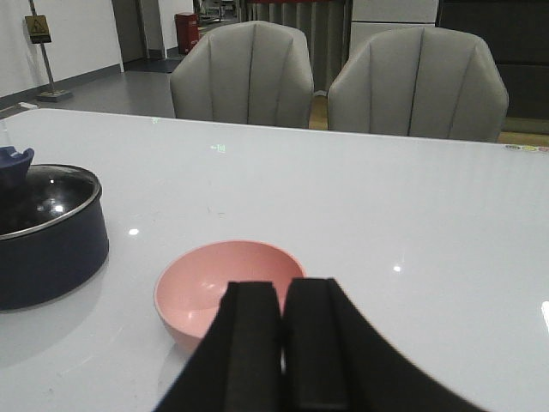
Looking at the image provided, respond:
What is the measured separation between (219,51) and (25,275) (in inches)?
42.99

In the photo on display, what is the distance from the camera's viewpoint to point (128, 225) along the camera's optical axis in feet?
1.886

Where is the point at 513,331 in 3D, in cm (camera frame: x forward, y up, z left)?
(39.5, -12.6, -22.4)

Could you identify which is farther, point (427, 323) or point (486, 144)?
point (486, 144)

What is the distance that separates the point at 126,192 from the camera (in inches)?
26.10

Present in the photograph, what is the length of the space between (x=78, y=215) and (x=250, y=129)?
0.549m

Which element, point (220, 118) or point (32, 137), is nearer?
point (32, 137)

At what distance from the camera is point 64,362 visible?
1.219ft

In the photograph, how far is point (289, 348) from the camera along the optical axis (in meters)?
0.091

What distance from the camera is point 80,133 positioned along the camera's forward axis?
915 mm

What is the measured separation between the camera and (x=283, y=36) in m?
1.310

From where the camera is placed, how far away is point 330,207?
2.001 ft

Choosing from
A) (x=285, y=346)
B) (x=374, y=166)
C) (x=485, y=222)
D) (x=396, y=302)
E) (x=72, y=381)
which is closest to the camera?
(x=285, y=346)

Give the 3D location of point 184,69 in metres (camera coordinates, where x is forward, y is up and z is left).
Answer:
(1.322, 0.392, 0.273)

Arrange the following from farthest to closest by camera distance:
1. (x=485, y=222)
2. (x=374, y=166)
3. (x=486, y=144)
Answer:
(x=486, y=144)
(x=374, y=166)
(x=485, y=222)

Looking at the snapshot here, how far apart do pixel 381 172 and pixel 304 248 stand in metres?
0.261

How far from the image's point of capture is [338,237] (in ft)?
1.770

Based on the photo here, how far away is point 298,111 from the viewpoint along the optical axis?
1257mm

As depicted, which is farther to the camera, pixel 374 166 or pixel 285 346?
pixel 374 166

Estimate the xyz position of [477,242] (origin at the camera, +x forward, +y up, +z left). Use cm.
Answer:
(52.4, -5.7, -25.3)

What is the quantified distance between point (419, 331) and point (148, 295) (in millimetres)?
273

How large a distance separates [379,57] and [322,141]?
0.501 m

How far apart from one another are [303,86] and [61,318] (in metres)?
0.968
